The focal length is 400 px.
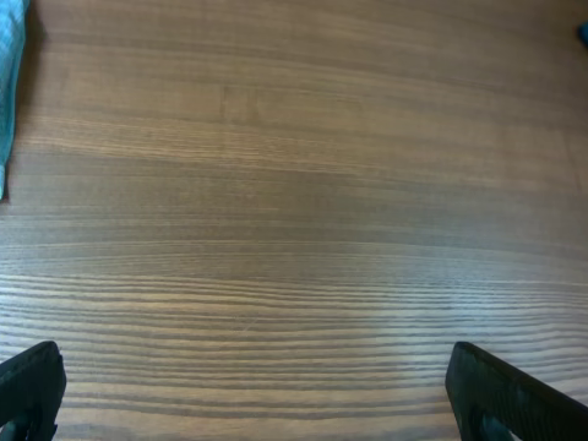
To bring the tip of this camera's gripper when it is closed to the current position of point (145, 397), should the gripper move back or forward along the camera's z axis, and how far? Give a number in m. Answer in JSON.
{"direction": "forward", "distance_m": 0.213}

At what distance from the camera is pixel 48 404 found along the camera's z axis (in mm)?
84

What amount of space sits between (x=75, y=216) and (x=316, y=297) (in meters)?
0.235

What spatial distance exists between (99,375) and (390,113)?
42.3cm

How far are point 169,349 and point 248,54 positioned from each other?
0.341 metres

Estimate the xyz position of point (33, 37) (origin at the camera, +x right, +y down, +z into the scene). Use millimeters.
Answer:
(-274, -193, 394)

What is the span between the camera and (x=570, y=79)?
2.099 feet

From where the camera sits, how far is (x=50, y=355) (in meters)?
0.085

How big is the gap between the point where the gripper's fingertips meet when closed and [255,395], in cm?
26.7

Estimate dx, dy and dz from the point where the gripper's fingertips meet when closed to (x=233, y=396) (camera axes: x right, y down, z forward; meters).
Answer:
(-0.042, 0.114, 0.234)

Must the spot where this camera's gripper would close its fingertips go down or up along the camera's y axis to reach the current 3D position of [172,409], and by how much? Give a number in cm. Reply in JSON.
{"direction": "down", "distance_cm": 11.8}

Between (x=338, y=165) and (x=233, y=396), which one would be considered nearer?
(x=233, y=396)

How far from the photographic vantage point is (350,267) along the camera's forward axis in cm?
40.6

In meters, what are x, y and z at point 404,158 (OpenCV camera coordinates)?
(0.129, -0.073, 0.481)

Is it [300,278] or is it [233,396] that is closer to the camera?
[233,396]

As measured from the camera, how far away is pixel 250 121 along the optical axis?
1.427 ft

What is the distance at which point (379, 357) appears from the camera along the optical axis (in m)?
0.381

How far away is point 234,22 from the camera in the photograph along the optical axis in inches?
18.96

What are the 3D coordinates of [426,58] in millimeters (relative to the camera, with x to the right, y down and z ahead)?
(181, -223, 560)

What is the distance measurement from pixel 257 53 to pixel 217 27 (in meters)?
0.058

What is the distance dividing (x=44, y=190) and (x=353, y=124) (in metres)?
0.336

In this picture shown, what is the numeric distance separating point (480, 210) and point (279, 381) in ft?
1.020

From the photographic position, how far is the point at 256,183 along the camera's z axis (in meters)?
0.408

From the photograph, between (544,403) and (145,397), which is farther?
(145,397)

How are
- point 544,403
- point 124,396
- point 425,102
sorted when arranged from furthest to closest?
point 425,102 → point 124,396 → point 544,403

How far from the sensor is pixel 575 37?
2.254 feet

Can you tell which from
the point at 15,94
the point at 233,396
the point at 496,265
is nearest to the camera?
the point at 233,396
